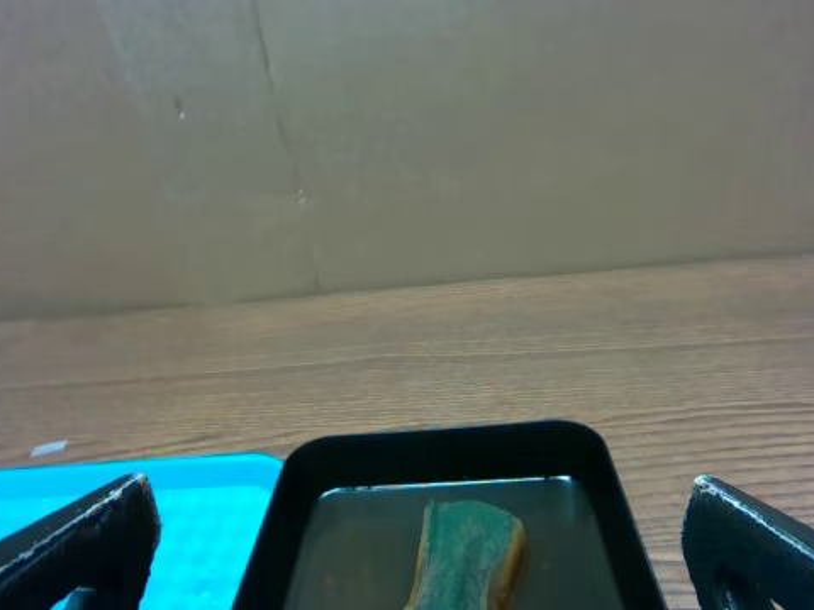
range to the sponge ... 286 mm
the sponge offset left or right of the gripper ... right: 29 mm
Hand cam up/down from the tool axis for the sponge ... down
